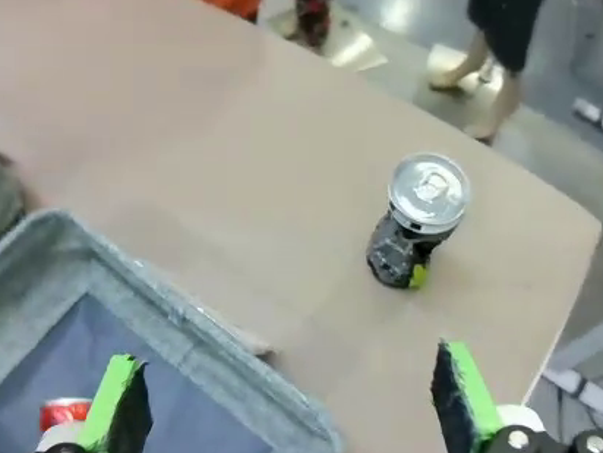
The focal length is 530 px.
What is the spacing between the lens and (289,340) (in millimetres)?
415

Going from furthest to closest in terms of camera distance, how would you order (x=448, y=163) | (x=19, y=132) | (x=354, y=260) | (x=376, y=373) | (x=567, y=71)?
(x=567, y=71) → (x=19, y=132) → (x=354, y=260) → (x=376, y=373) → (x=448, y=163)

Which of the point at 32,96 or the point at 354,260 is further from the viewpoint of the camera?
the point at 32,96

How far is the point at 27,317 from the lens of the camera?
15.65 inches

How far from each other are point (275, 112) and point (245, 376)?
10.67 inches

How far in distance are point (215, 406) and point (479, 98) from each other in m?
1.65

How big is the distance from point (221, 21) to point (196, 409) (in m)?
0.44

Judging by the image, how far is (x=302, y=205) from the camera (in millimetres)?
475

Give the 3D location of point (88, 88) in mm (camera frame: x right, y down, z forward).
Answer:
(-233, -152, 539)

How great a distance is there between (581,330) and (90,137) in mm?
1390

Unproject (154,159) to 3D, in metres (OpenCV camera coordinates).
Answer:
(-0.141, -0.065, 0.496)

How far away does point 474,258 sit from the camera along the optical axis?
0.45 metres

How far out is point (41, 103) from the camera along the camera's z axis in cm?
53.0

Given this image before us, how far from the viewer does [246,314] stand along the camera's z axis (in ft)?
1.39

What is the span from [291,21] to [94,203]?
63.36 inches

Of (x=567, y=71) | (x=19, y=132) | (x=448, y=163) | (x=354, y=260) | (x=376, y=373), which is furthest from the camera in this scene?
(x=567, y=71)

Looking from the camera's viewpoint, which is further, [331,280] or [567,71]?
[567,71]

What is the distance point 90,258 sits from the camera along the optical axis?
41.7cm

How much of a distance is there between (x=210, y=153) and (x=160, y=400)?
0.776 feet

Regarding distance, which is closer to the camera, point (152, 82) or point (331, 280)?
point (331, 280)

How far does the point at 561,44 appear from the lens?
192.9 cm

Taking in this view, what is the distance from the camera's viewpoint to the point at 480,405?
112mm

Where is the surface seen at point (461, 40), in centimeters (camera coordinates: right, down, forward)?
(62.5, -71.4, 191.0)
